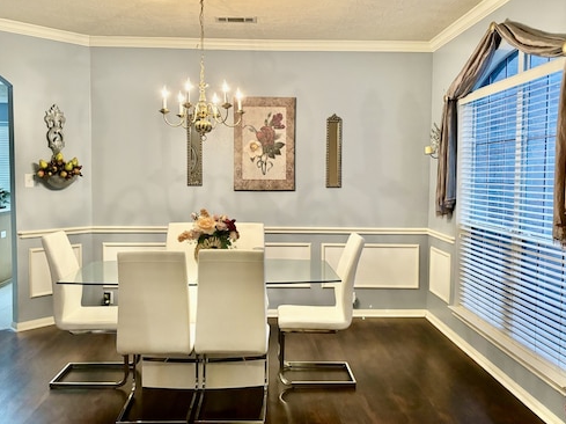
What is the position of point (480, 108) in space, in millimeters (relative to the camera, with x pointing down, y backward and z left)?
(-824, -3734, -1569)

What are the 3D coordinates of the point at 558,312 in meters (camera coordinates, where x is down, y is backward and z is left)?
(0.57, -2.74, -1.58)

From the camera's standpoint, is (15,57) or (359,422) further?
(15,57)

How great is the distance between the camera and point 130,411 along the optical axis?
282cm

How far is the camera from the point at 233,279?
256 centimetres

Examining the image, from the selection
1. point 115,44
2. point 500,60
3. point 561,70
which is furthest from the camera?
point 115,44

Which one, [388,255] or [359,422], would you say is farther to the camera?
[388,255]

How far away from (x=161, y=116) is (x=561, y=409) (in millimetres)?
3964

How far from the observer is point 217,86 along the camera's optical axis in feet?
15.2

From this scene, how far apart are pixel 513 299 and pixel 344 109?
93.8 inches

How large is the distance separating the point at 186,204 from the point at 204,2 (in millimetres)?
1954

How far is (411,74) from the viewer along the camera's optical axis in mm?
4667

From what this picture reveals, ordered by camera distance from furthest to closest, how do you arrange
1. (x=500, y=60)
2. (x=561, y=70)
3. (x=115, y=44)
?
(x=115, y=44) → (x=500, y=60) → (x=561, y=70)

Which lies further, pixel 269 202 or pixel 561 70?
pixel 269 202

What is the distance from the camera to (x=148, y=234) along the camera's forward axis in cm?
471

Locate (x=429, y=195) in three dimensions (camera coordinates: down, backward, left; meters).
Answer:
(-0.17, -4.74, -1.48)

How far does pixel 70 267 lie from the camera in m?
3.35

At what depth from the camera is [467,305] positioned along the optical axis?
13.0ft

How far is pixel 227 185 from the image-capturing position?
185 inches

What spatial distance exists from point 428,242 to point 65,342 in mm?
3498

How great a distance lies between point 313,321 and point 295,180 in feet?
6.18

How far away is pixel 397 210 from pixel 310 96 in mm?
1442

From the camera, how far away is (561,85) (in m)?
2.46
